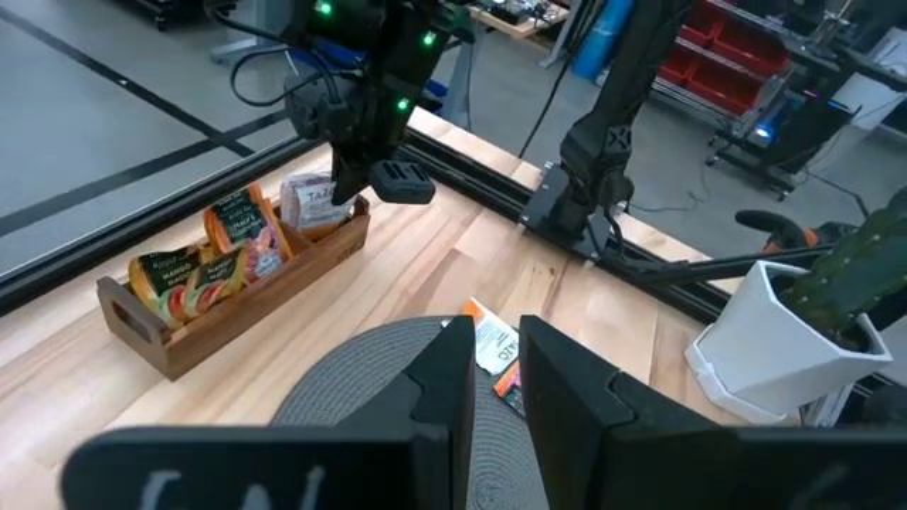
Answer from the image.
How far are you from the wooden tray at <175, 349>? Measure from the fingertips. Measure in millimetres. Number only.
332
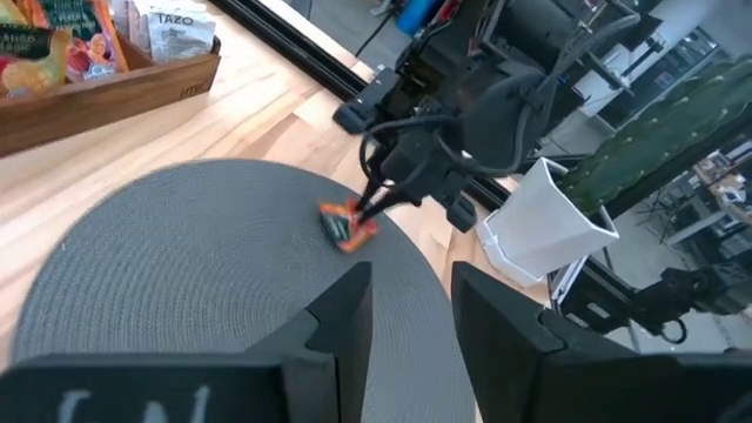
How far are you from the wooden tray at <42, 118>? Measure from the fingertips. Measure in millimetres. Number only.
330
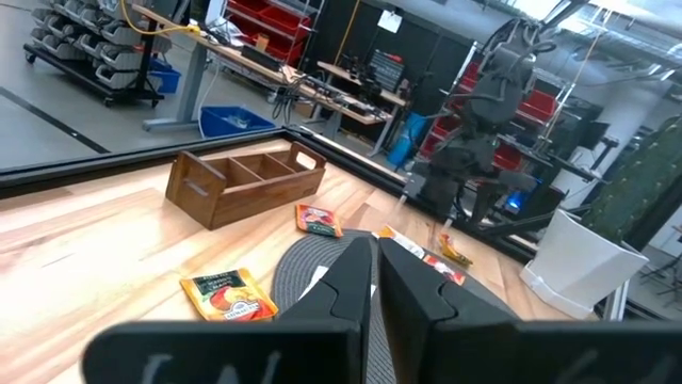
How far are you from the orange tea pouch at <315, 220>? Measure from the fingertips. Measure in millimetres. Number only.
393
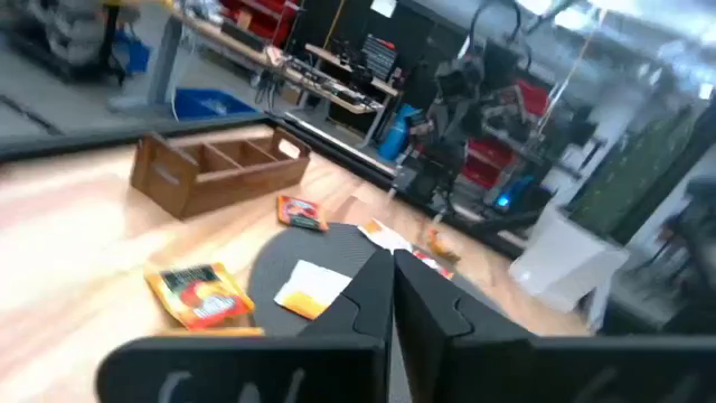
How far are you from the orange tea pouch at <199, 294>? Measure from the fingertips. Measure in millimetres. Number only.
236
